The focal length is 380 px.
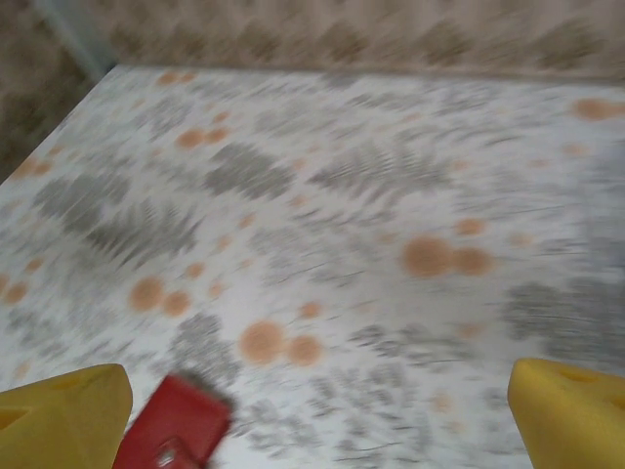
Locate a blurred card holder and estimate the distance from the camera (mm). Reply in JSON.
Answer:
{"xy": [175, 429], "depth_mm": 315}

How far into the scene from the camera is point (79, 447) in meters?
0.075

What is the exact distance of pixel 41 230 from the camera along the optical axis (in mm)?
499

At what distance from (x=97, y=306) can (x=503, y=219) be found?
1.424ft

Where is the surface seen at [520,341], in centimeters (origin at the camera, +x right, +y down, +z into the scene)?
(16.7, 8.7, 30.7)

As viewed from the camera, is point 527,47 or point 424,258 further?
point 527,47

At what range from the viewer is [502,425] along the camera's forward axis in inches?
10.94

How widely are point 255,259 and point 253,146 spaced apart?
17.6 centimetres

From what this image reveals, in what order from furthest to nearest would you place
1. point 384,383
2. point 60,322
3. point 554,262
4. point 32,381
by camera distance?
point 60,322 > point 32,381 > point 554,262 > point 384,383

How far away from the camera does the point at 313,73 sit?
56.7 cm

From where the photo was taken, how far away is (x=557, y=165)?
1.284 ft

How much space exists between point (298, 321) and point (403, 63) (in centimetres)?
39.6

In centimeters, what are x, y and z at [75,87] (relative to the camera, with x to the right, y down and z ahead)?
(-46.1, -28.2, 72.5)

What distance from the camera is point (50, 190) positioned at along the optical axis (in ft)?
1.783

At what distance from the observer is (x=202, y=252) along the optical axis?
423mm

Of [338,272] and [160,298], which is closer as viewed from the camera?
[338,272]

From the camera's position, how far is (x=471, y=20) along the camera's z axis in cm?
46.3

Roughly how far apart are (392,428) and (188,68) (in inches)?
24.70
